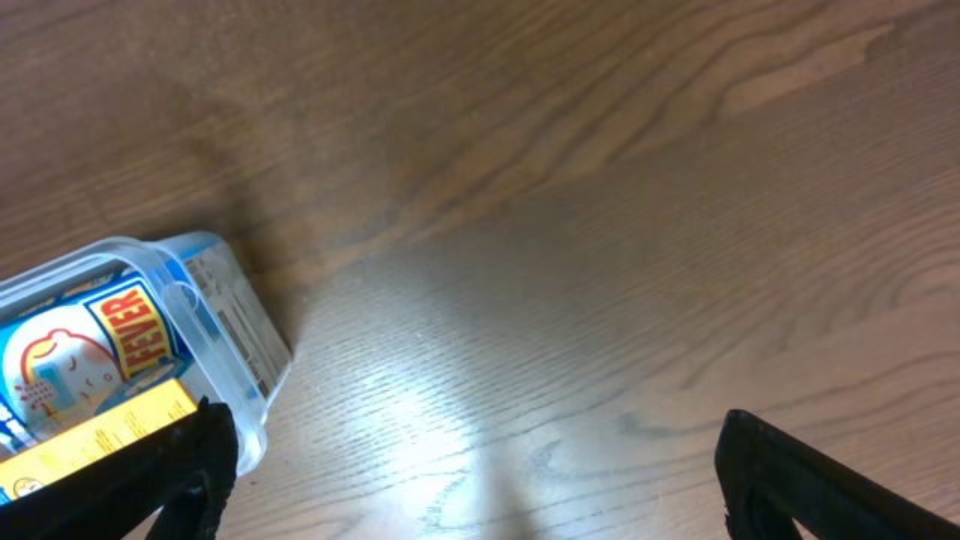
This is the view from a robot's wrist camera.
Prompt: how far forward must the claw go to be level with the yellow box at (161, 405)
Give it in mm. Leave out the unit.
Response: 123

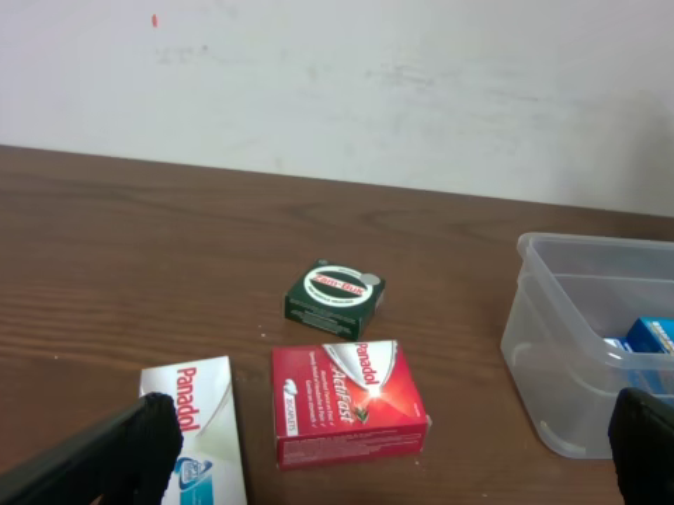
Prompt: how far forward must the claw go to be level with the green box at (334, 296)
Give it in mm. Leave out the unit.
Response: 238

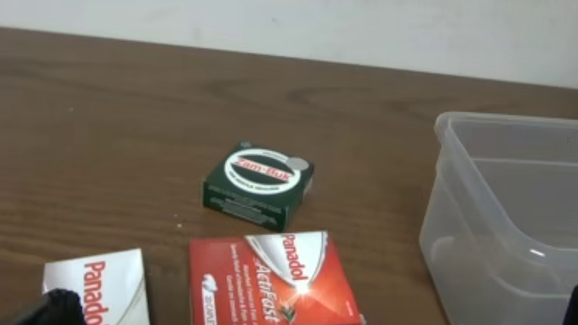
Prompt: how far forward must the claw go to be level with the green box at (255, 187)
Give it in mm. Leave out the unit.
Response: 233

